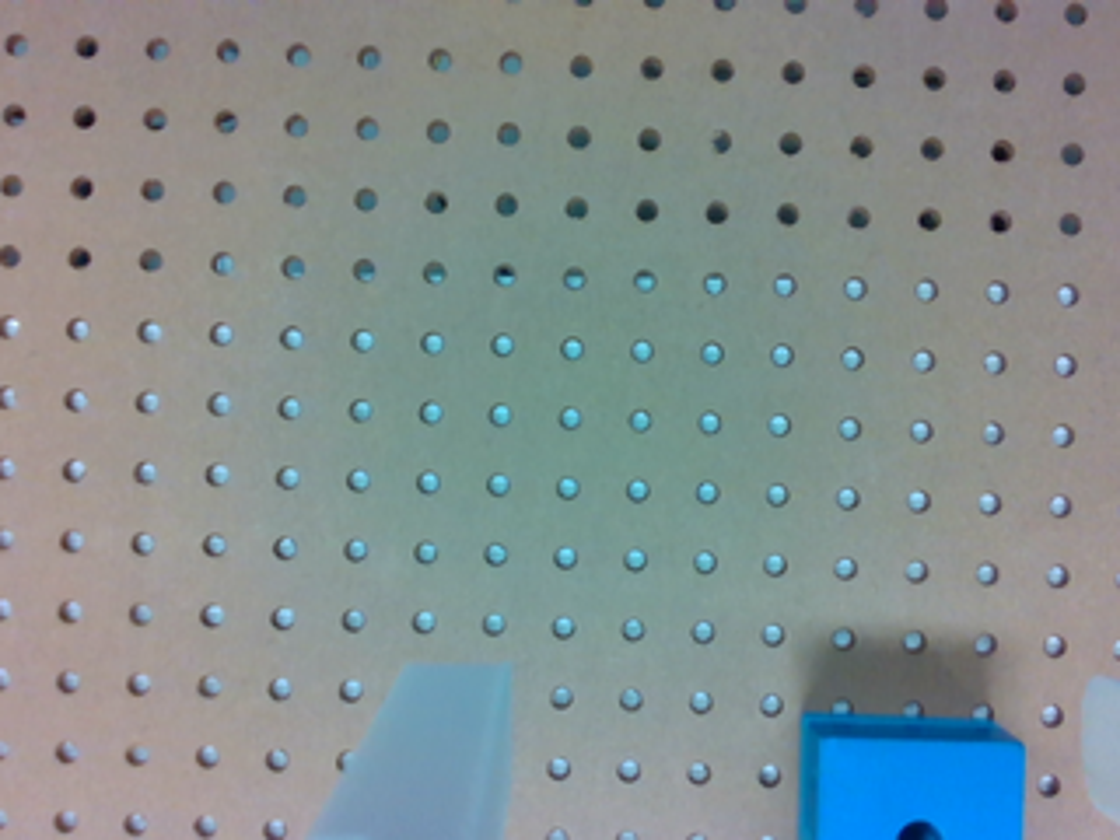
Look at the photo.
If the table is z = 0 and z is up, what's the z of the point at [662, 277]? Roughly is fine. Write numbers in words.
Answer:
zero inches
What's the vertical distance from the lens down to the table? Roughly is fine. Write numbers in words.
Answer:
fifteen inches
